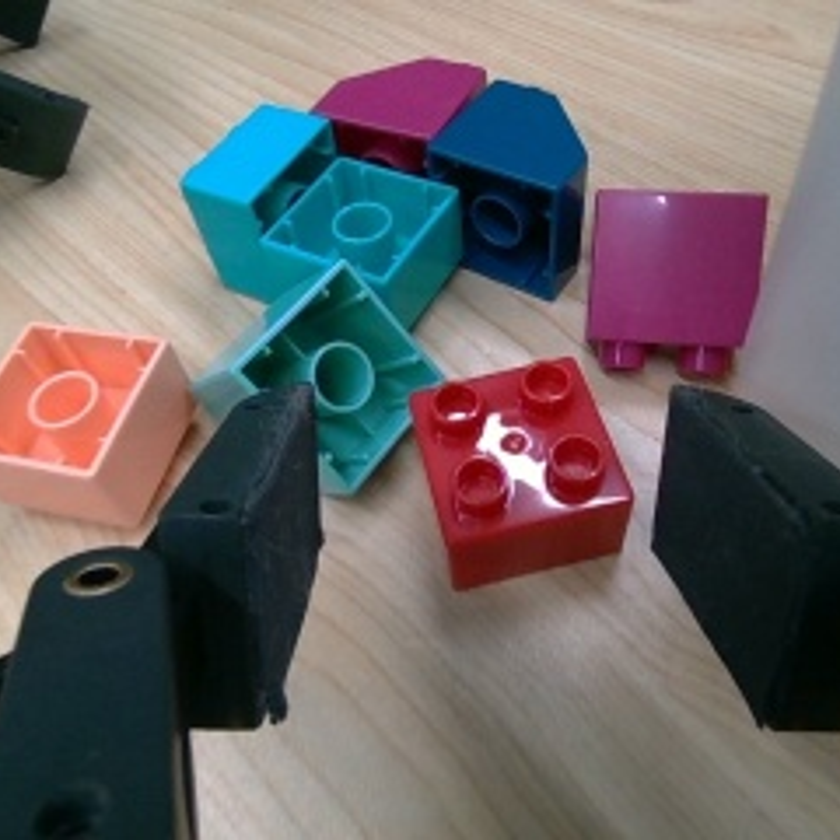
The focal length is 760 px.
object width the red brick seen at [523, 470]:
3 centimetres
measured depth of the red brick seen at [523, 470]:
13 centimetres
